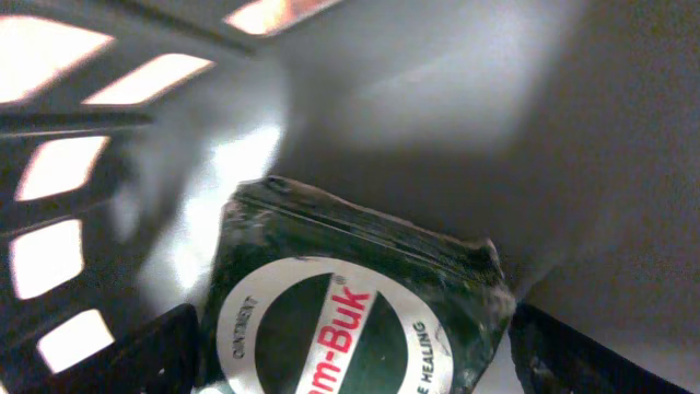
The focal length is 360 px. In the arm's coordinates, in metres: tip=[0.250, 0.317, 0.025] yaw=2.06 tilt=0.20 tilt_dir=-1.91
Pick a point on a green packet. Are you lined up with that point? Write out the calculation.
Green packet: pixel (361, 304)
Going straight down, the gripper lands at: (349, 323)
Error right in the image ≈ 0.004 m
Error up in the image ≈ 0.012 m
Image right, in the arm's axes = (cos(yaw), sin(yaw)) = (cos(2.06), sin(2.06)) = (-0.470, 0.883)
Image up, in the arm's axes = (-sin(yaw), cos(yaw)) = (-0.883, -0.470)
Move = error right * image right + error up * image up = 0.004 * (-0.470, 0.883) + 0.012 * (-0.883, -0.470) = (-0.012, -0.002) m
New position = tip + move = (0.250, 0.317) + (-0.012, -0.002) = (0.238, 0.315) m
Length of the move = sqrt((-0.012)^2 + (-0.002)^2) = 0.012 m
Lined up (within 0.02 m)? 0.012 < 0.02, so yes
